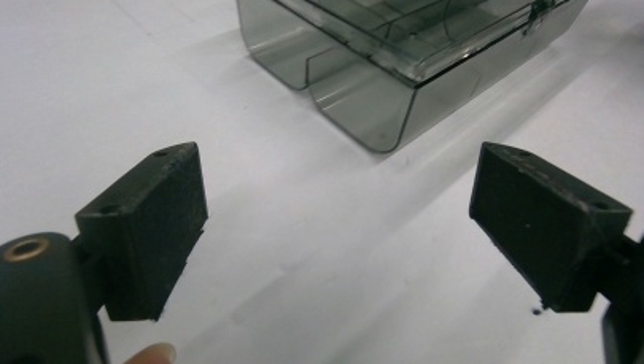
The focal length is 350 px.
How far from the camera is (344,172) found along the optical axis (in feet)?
0.518

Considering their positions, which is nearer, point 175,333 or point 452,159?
point 175,333

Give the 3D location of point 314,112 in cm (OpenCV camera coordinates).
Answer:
(-0.4, -3.7, 18.1)

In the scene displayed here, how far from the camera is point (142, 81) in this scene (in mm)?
186

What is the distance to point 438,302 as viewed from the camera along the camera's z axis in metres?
0.124

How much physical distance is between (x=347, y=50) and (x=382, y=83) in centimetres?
2.1

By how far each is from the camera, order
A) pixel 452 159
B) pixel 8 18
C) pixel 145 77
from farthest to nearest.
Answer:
1. pixel 8 18
2. pixel 145 77
3. pixel 452 159

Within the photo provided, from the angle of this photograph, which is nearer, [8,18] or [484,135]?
[484,135]

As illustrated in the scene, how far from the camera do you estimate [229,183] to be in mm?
149

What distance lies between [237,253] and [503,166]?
9.3 centimetres

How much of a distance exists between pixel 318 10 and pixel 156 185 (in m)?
0.112

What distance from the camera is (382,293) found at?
12.4 cm

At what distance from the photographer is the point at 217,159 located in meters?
0.156

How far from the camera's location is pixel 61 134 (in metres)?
0.158

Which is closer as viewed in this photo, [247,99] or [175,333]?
[175,333]

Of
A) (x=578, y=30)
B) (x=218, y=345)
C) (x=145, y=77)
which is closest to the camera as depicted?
(x=218, y=345)

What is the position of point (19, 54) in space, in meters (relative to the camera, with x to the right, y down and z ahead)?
(-0.170, -0.072, 0.192)

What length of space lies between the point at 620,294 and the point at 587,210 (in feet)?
0.052

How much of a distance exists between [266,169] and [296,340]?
7.4cm

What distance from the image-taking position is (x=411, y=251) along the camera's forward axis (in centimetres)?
13.5

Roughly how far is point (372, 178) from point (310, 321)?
6.9cm

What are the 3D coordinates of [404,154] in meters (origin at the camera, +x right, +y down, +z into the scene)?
(0.040, -0.013, 0.167)

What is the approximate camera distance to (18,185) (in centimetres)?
13.9
